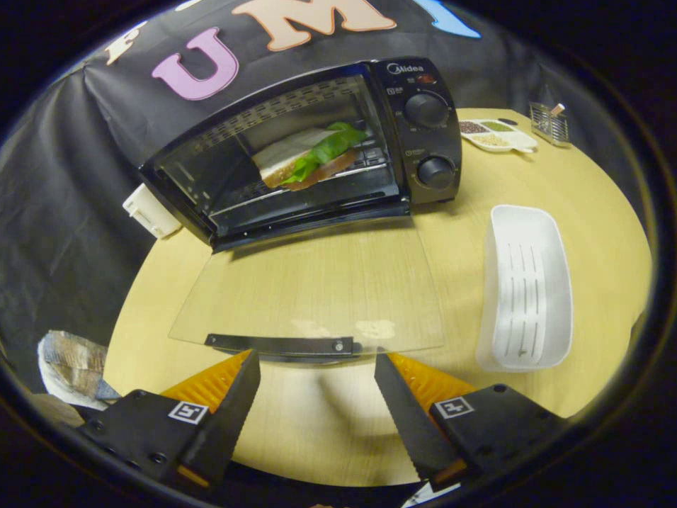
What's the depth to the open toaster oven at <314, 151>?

Approximately 8.2 in.

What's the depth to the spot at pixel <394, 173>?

Approximately 8.4 in.

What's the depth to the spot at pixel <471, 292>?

Approximately 6.8 in.

